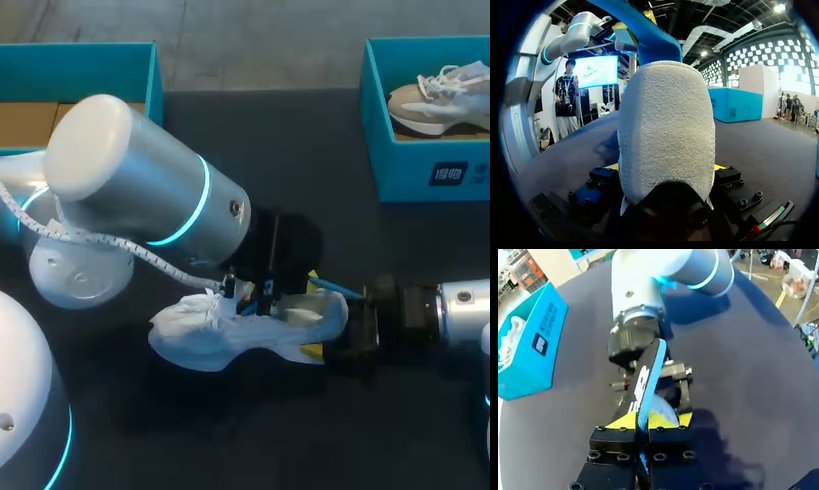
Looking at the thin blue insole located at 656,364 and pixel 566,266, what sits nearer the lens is the thin blue insole located at 656,364.
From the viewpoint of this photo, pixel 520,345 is 271 millimetres away.
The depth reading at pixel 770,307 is 314 millimetres.
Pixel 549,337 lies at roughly 389 millimetres from the camera.
